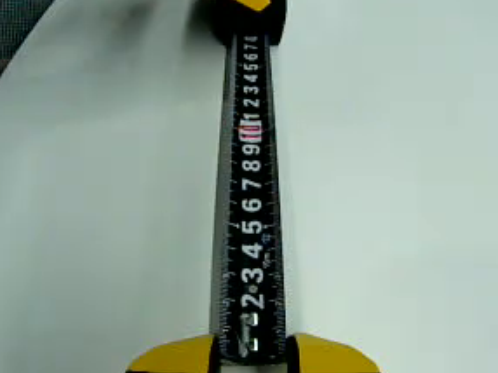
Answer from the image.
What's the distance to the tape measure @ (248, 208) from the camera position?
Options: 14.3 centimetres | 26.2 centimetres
14.3 centimetres

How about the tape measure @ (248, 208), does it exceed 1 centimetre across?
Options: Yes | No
Yes

